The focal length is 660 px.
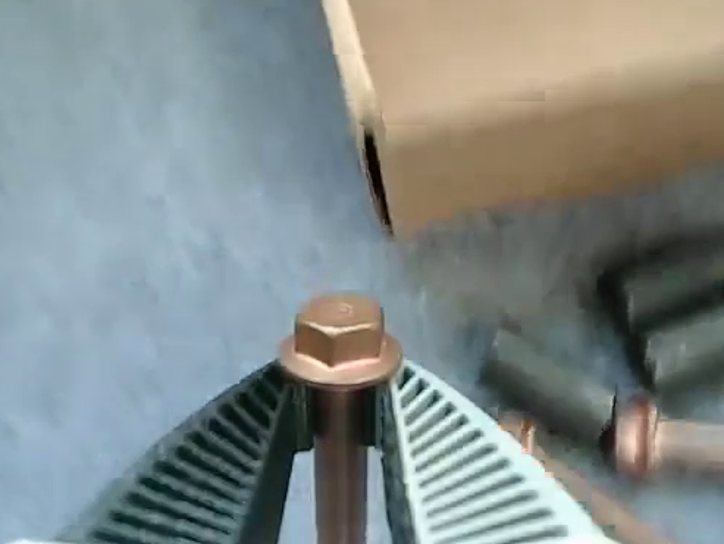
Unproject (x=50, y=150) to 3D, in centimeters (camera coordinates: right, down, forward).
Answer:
(-10.8, -4.2, 22.9)

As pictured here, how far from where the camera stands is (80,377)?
20.4cm

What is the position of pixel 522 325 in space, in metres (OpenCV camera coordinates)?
(0.046, 0.015, 0.192)

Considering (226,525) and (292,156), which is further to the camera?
(292,156)

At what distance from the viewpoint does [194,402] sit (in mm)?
197

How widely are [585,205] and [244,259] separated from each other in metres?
0.10

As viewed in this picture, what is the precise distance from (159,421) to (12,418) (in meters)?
0.05

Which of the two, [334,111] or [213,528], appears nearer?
[213,528]

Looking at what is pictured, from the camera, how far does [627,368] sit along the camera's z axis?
0.18 meters

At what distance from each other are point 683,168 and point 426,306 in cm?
8.4

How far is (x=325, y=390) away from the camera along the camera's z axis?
0.11m

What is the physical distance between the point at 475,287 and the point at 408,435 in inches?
4.12

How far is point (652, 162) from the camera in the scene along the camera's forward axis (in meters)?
0.18

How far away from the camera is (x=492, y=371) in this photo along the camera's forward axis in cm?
17.6

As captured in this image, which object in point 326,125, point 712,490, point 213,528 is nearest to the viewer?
point 213,528

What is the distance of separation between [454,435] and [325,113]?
0.15 metres

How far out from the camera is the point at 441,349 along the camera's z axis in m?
0.19

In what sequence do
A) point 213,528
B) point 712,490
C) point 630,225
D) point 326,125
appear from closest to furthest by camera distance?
point 213,528 < point 712,490 < point 630,225 < point 326,125

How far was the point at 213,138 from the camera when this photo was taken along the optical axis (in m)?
0.22

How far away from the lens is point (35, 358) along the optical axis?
8.20 inches

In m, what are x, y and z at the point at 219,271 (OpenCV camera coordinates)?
(-0.045, 0.000, 0.208)

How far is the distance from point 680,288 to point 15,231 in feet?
0.68

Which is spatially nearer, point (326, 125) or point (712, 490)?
point (712, 490)
